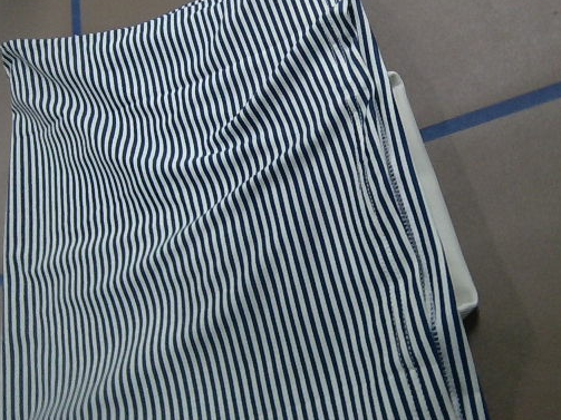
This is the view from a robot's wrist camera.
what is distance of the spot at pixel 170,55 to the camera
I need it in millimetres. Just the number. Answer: 422
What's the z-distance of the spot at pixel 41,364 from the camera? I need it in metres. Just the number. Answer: 0.384
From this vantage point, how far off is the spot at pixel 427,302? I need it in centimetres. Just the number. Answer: 27.7
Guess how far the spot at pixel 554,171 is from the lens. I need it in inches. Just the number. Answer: 11.2
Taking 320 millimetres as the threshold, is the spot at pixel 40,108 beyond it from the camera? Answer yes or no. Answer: yes
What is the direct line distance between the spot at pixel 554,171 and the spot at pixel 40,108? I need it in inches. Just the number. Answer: 16.1
